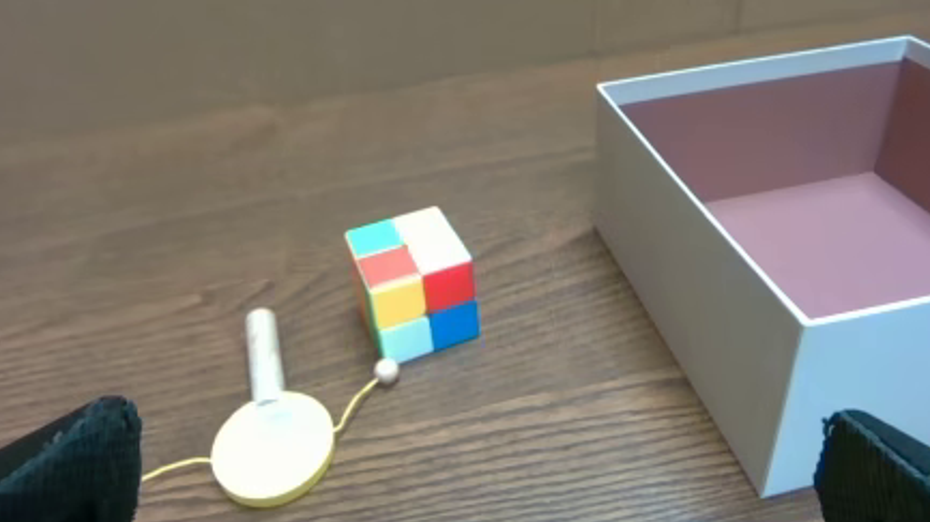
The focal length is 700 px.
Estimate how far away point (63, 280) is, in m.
0.41
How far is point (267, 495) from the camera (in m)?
0.27
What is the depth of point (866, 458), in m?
0.08
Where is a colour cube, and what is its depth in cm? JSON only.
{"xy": [411, 258], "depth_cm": 32.3}
